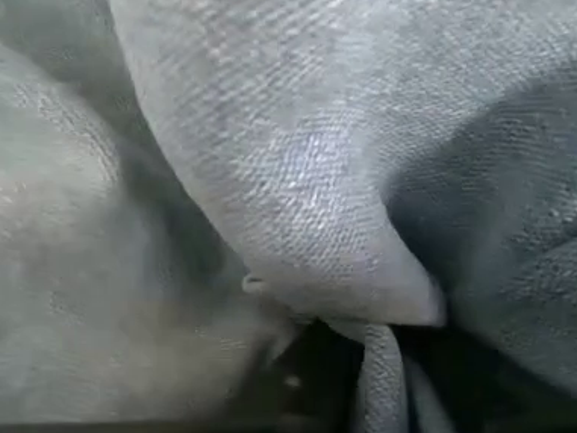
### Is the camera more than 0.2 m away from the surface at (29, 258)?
nope

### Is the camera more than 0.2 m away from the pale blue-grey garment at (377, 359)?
nope

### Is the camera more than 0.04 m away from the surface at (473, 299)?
yep

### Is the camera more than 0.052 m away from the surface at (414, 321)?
yep

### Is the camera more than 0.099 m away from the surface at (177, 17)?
nope

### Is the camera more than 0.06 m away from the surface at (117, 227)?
yep

